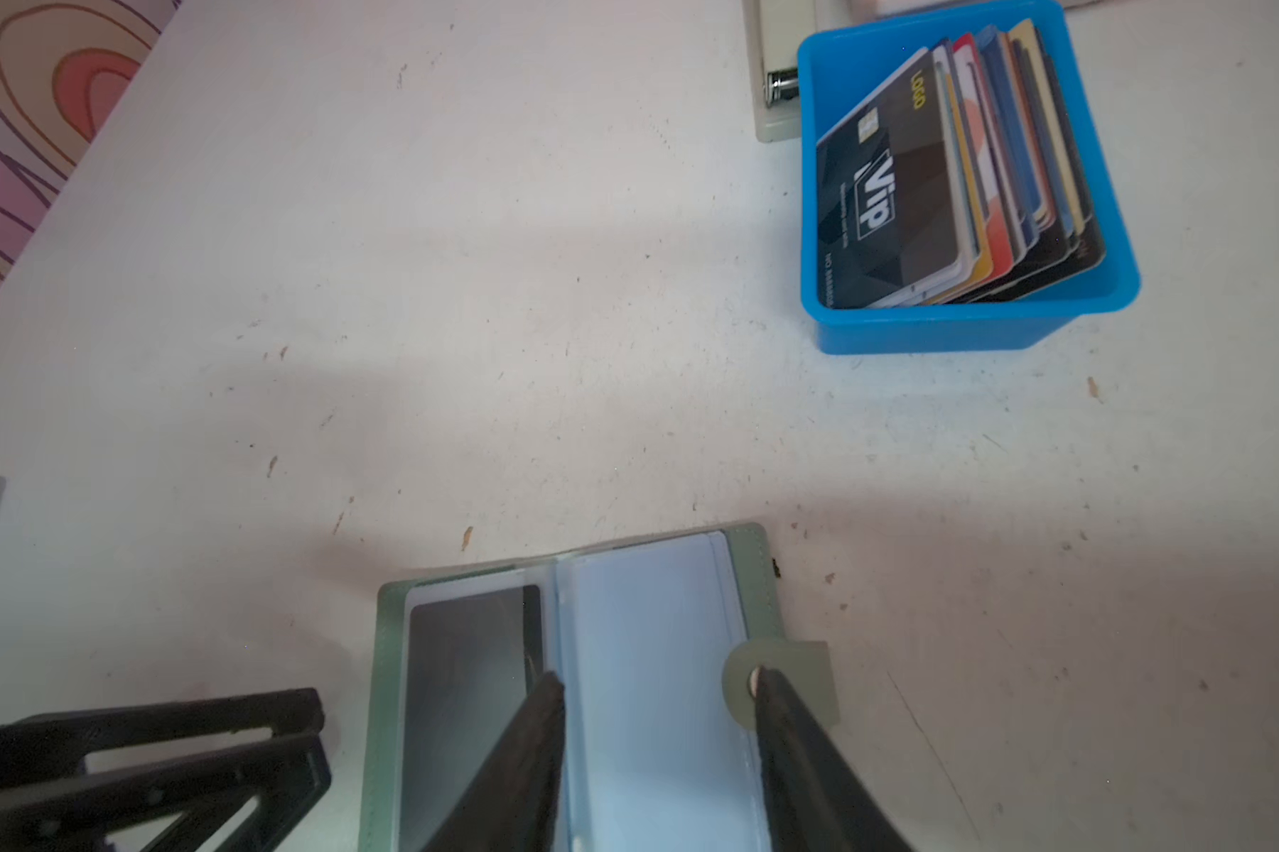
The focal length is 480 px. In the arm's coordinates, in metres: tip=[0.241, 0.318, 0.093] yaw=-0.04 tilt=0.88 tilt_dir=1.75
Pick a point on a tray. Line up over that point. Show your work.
Tray: pixel (960, 332)
Going straight down, the gripper lands at: (703, 669)
Error right in the picture ≈ 0.094 m
Error up in the picture ≈ 0.098 m
Picture right, in the arm's axes = (cos(yaw), sin(yaw)) = (cos(-0.04), sin(-0.04)) = (0.999, -0.040)
Picture up, in the arm's axes = (-sin(yaw), cos(yaw)) = (0.040, 0.999)
Move = error right * picture right + error up * picture up = 0.094 * (0.999, -0.040) + 0.098 * (0.040, 0.999) = (0.098, 0.094) m
Target = tip + move = (0.241, 0.318) + (0.098, 0.094) = (0.339, 0.412) m
Distance to move = sqrt(0.098^2 + 0.094^2) = 0.136 m
Lined up before the move (within 0.02 m)? 0.136 >= 0.02, so no
